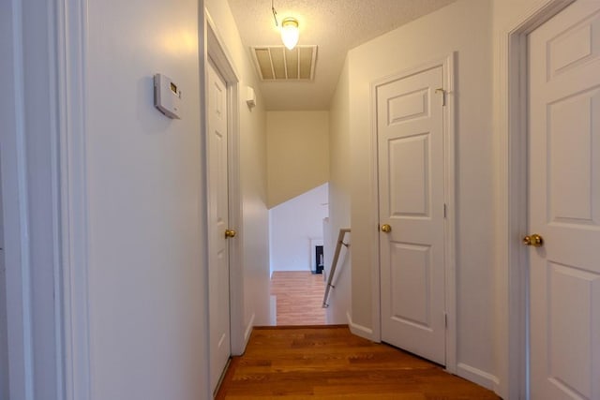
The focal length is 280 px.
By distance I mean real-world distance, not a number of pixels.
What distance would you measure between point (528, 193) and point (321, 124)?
2873 millimetres

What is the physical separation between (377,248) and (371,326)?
637mm

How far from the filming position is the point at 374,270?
225 centimetres

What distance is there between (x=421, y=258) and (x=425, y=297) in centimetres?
28

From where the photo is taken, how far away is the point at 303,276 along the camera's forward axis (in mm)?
7551

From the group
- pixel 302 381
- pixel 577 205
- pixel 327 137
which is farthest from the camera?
pixel 327 137

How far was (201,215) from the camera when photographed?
133 cm

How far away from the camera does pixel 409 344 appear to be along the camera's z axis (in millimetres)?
2082

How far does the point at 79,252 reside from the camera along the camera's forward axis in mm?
551

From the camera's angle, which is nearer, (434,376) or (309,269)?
(434,376)

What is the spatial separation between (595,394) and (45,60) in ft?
6.89

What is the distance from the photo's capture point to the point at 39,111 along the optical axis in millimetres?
518

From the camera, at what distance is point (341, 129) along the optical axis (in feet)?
9.78

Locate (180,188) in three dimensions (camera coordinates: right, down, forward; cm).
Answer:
(-46, -4, 109)

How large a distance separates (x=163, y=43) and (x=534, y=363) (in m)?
2.23

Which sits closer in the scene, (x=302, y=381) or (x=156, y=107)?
(x=156, y=107)

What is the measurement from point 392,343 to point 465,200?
1.21 metres

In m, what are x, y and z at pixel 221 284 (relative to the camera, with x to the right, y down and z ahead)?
(-0.52, 0.56, 1.89)

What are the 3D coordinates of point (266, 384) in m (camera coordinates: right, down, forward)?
(-0.20, 1.14, 1.75)

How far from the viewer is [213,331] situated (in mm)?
1477

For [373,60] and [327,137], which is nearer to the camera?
[373,60]

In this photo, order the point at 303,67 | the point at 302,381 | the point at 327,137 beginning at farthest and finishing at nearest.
the point at 327,137, the point at 303,67, the point at 302,381

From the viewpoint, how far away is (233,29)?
1989 mm
